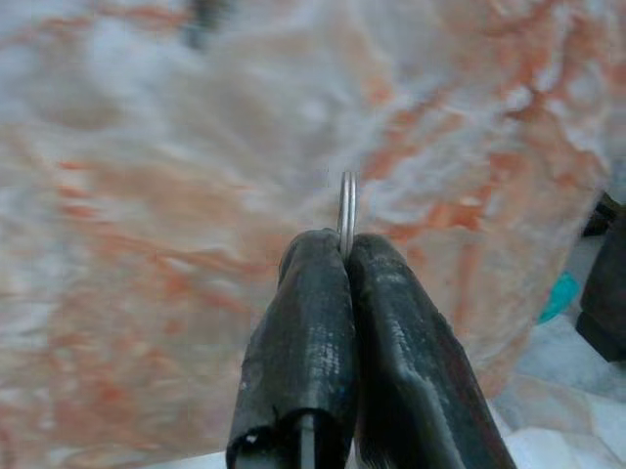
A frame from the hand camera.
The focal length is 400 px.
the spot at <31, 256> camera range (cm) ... 36.2
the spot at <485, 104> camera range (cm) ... 39.1
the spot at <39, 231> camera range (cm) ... 35.1
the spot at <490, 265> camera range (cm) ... 52.5
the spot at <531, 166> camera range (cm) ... 45.1
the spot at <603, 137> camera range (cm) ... 45.5
